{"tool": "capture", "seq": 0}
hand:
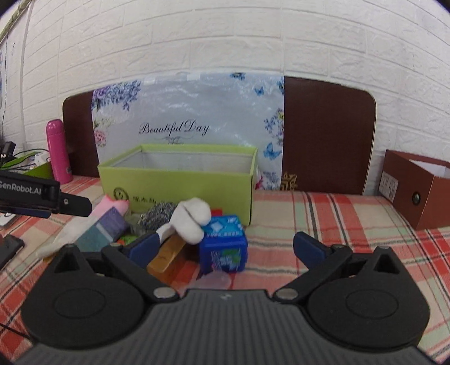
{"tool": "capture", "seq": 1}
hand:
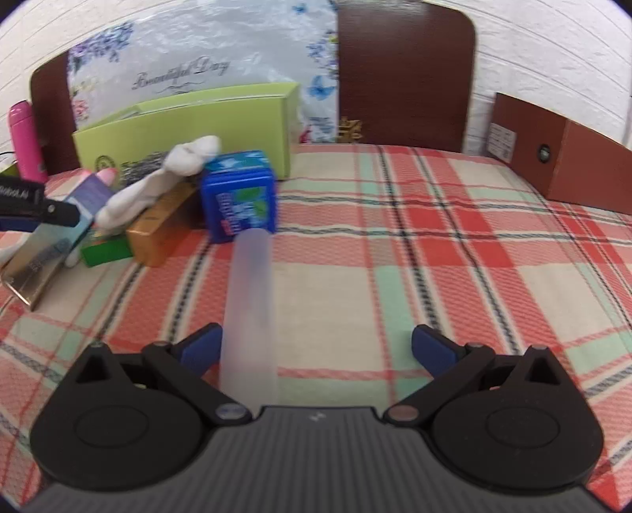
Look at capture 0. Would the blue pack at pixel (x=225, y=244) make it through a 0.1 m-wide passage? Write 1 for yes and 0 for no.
1
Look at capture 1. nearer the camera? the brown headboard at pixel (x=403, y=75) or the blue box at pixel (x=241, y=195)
The blue box
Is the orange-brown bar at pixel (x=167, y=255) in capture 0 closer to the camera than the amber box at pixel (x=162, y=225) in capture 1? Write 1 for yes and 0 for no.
0
